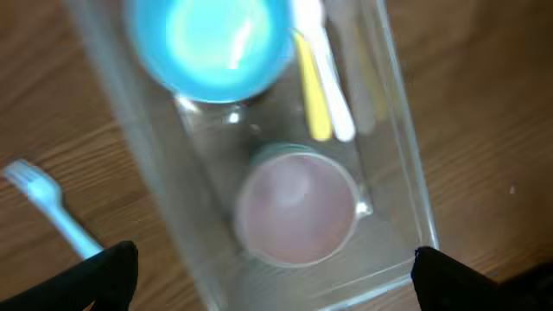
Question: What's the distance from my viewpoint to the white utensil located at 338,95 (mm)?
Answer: 279 mm

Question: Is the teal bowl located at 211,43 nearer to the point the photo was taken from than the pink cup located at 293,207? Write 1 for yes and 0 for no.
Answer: 0

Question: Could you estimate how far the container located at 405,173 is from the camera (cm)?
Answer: 30.9 cm

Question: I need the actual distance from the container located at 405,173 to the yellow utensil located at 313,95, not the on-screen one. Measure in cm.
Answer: 13.6 cm

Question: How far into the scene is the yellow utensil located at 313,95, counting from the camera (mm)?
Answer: 277 mm

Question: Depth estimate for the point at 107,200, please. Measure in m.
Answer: 0.291 m

